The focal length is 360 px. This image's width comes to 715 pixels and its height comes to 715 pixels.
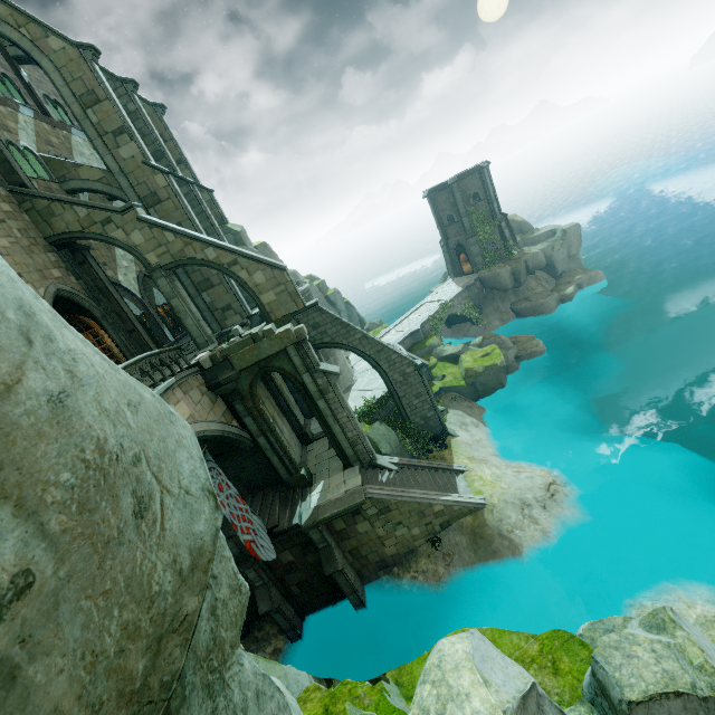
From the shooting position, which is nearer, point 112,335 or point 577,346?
point 112,335

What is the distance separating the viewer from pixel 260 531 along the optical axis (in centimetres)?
1416

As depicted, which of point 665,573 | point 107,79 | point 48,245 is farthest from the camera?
point 107,79

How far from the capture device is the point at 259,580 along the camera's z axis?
1602cm

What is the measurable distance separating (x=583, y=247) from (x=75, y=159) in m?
81.8

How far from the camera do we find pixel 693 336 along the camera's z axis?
33500 mm

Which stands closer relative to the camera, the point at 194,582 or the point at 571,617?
the point at 194,582

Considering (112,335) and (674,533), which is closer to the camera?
(674,533)

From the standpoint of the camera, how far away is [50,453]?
35.9 inches

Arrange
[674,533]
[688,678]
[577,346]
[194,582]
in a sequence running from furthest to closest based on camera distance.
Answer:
[577,346]
[674,533]
[688,678]
[194,582]

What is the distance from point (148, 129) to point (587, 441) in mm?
33198

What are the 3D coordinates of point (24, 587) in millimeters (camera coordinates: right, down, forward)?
(-731, 504, 784)

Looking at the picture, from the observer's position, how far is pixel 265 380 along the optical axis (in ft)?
66.6

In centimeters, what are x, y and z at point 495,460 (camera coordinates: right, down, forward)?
(798, 598, 2069)

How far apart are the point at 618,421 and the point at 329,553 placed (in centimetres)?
2371

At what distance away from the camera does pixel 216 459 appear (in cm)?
1761

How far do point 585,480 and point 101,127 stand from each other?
31252 mm

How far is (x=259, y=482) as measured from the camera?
18266 mm

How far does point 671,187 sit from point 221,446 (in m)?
90.3

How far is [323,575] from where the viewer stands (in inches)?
669

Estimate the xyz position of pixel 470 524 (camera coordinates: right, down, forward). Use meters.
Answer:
(5.33, 7.85, 16.80)

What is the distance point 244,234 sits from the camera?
29.5 meters

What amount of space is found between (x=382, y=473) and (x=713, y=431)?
20.4 metres
